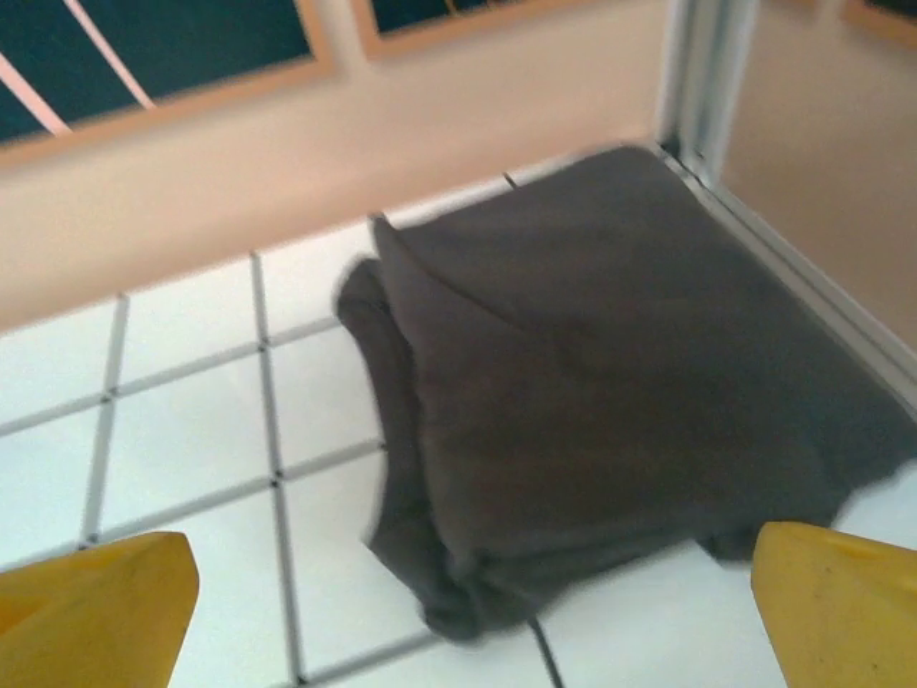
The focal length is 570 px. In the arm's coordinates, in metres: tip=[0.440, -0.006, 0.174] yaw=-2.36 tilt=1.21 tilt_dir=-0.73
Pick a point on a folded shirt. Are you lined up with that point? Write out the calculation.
Folded shirt: at (602, 387)
Spot straight below the gripper: below the image
Gap right in the image ~ 0.046 m
Gap up in the image ~ 0.129 m
Image right, in the arm's axes = (cos(yaw), sin(yaw)) = (cos(-2.36), sin(-2.36)) = (-0.710, -0.704)
Image up, in the arm's axes = (-sin(yaw), cos(yaw)) = (0.704, -0.710)
Move = gap right * image right + gap up * image up = 0.046 * (-0.710, -0.704) + 0.129 * (0.704, -0.710) = (0.058, -0.124) m
Target = tip + move = (0.440, -0.006) + (0.058, -0.124) = (0.498, -0.130) m
Length of the move = sqrt(0.058**2 + (-0.124)**2) = 0.137 m
Lined up (within 0.02 m)? 0.137 >= 0.02, so no
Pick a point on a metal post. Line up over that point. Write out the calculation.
Metal post: at (702, 72)
Spot straight below the gripper: below the image
Gap right in the image ~ 0.166 m
Gap up in the image ~ 0.393 m
Image right, in the arm's axes = (cos(yaw), sin(yaw)) = (cos(-2.36), sin(-2.36)) = (-0.710, -0.704)
Image up, in the arm's axes = (-sin(yaw), cos(yaw)) = (0.704, -0.710)
Move = gap right * image right + gap up * image up = 0.166 * (-0.710, -0.704) + 0.393 * (0.704, -0.710) = (0.159, -0.396) m
Target = tip + move = (0.440, -0.006) + (0.159, -0.396) = (0.599, -0.402) m
Length of the move = sqrt(0.159**2 + (-0.396)**2) = 0.427 m
Lined up to begin with (within 0.02 m)? 0.427 >= 0.02, so no
